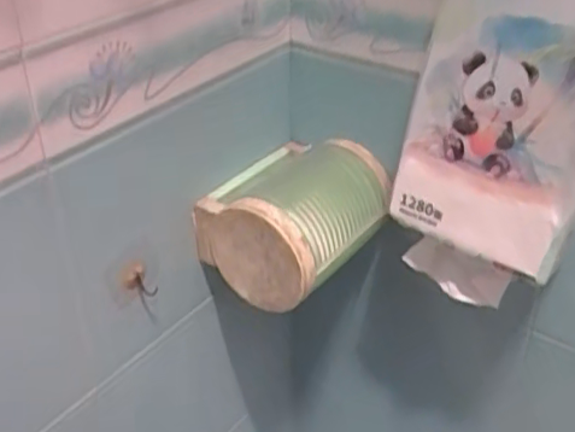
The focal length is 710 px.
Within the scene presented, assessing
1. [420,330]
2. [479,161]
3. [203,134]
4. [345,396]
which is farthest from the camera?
[345,396]

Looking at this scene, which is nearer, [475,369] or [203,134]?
[203,134]

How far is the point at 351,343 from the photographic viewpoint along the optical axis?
95.3cm

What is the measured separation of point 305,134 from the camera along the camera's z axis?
3.508ft

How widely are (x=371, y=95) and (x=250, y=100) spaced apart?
308 millimetres

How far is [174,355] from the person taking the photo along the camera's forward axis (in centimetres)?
88.0

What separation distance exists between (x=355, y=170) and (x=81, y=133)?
1.112ft

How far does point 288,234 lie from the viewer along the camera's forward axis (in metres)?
0.703

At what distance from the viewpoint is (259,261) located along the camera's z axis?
73.1cm

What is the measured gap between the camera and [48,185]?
22.25 inches

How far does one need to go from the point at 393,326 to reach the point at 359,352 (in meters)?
0.078

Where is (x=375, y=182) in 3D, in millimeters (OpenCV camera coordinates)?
(103, -39, 826)

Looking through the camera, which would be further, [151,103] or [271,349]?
[271,349]

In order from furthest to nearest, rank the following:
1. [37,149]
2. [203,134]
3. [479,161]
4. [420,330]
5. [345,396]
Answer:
[345,396]
[420,330]
[203,134]
[479,161]
[37,149]

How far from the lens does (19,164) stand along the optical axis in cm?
55.2

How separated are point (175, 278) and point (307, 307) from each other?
7.88 inches

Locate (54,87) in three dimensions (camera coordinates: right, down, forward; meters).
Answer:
(-0.177, -0.098, 0.541)

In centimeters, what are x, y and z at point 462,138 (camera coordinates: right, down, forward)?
(15.5, -6.9, 62.5)

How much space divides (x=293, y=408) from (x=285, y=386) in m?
0.052

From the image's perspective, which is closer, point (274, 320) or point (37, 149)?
point (37, 149)

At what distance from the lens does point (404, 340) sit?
924mm

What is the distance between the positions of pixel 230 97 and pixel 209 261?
183 mm

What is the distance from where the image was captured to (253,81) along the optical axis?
2.631 feet
